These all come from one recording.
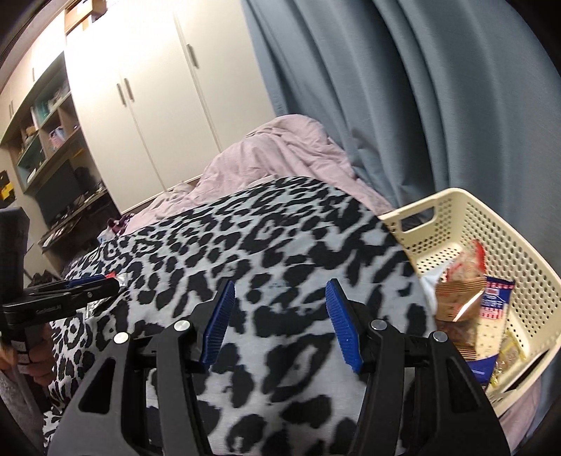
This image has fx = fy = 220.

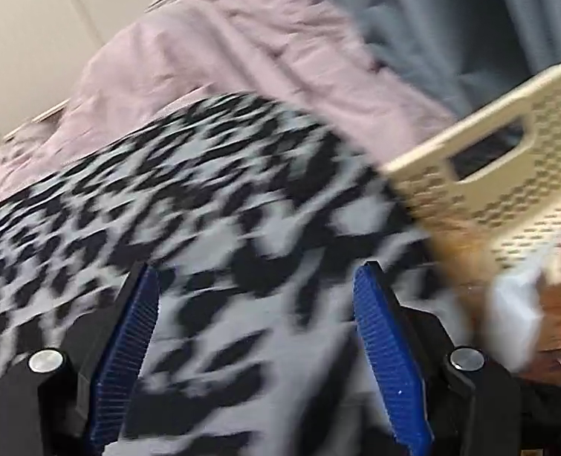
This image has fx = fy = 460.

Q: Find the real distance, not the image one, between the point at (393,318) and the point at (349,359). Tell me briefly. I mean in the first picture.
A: About 7.8cm, straight-line.
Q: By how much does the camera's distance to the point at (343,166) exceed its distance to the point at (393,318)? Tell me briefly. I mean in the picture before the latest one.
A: Estimated 58.7cm.
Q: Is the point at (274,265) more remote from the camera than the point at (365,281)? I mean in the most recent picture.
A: Yes.
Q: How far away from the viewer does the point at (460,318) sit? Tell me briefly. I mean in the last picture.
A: I'd estimate 15.5cm.
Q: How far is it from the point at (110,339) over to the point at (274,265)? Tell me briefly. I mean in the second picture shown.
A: Estimated: 12.3cm.
